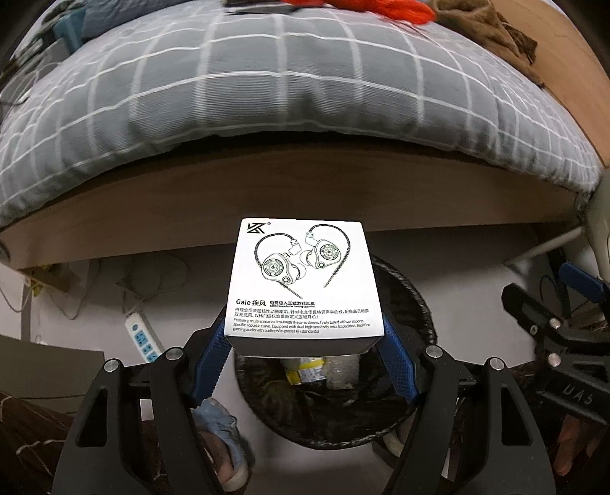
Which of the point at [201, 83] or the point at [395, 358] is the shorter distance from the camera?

the point at [395, 358]

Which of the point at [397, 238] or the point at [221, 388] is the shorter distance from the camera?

the point at [221, 388]

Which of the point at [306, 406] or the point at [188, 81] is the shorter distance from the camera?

the point at [188, 81]

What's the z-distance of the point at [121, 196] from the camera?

183mm

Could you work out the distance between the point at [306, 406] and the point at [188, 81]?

435mm

